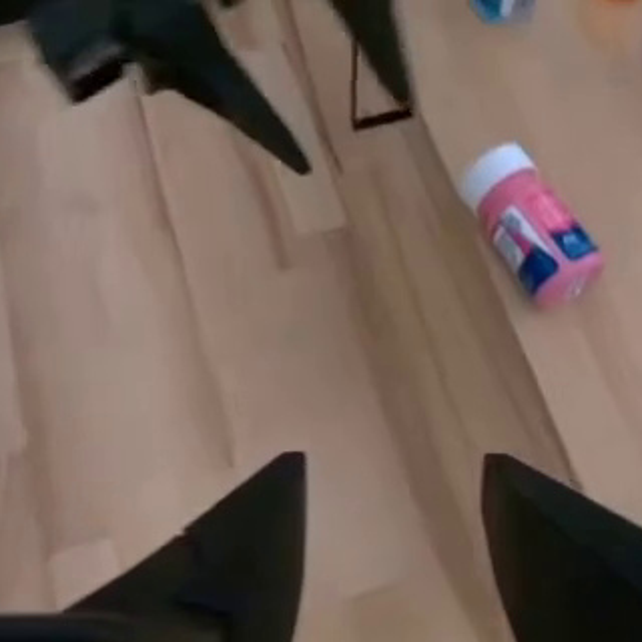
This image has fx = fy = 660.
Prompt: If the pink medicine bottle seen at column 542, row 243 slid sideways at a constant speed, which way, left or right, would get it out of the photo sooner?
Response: Right

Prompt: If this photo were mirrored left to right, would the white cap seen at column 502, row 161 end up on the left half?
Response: Yes

